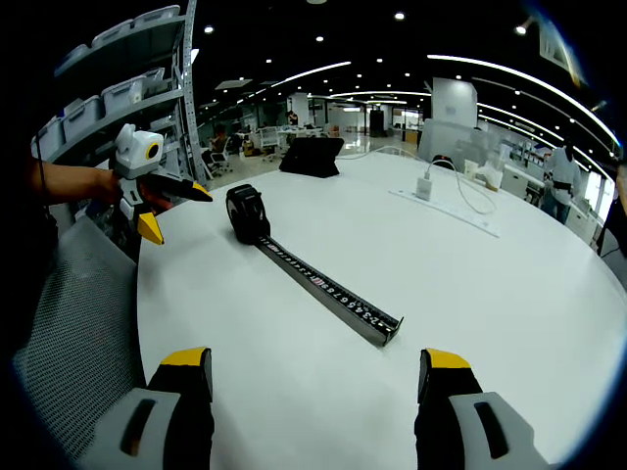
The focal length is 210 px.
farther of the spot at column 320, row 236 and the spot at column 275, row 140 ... the spot at column 275, row 140
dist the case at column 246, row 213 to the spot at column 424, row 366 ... 29.0cm
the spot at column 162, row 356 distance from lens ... 15.4cm
